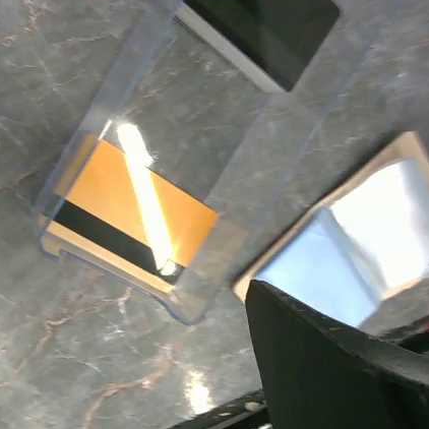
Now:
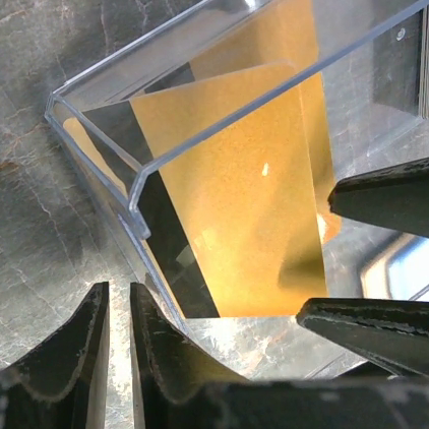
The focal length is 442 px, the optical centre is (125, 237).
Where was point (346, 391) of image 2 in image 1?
on the gripper
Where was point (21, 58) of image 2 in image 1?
out of view
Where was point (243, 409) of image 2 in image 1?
on the gripper
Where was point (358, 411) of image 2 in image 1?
on the gripper
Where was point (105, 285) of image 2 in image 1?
out of view
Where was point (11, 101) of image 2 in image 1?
out of view
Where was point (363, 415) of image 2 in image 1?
on the gripper
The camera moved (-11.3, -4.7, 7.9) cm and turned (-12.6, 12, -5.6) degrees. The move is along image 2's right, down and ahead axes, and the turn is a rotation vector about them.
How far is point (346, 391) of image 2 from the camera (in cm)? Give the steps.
Match in image 1: it moves with the camera, so can't triangulate
Depth ≈ 3.2 cm
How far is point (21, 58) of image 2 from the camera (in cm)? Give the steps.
Match in image 1: out of view, so can't triangulate
Depth ≈ 11.5 cm
